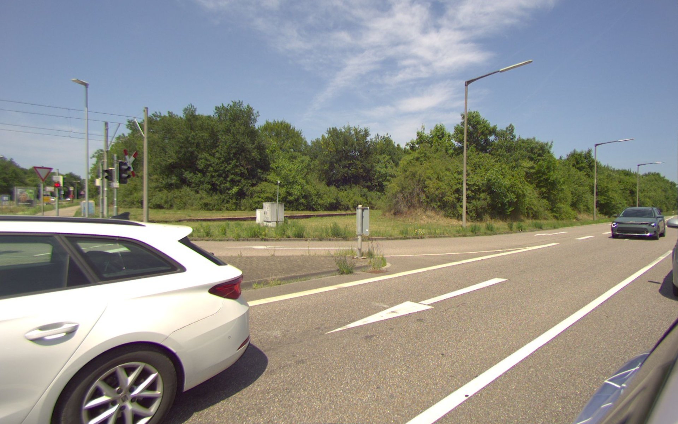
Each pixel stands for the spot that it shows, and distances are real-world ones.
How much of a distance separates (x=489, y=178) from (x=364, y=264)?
23893 mm

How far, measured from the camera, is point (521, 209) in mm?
29960

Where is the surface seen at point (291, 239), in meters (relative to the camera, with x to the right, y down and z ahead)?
(-1.95, 1.35, 15.72)

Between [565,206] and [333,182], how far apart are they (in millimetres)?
31787

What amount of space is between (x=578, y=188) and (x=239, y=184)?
39910mm

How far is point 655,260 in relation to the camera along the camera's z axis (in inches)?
388

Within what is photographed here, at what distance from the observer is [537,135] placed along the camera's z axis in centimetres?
4121

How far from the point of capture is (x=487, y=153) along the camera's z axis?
105 ft

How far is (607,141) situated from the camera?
1547 inches

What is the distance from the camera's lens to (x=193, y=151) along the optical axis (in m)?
43.3

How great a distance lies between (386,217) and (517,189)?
11234 millimetres

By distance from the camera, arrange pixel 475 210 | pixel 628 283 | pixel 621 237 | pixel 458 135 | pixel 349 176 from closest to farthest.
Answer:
pixel 628 283 → pixel 621 237 → pixel 475 210 → pixel 458 135 → pixel 349 176

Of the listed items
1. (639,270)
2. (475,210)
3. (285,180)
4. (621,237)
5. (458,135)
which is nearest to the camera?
(639,270)

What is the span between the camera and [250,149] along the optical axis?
42439 millimetres

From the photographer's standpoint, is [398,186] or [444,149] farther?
[444,149]

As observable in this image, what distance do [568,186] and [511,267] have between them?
38.0 metres

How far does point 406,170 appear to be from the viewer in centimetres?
3036

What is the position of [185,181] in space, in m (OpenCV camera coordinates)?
(-18.68, -3.16, 43.94)

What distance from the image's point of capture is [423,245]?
46.7ft

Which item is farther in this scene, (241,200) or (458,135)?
(241,200)

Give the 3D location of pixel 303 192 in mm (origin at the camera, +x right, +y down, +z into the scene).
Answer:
(-3993, -1964, 44521)

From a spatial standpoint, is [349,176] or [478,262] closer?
[478,262]

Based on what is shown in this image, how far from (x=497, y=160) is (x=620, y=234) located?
15.1 meters
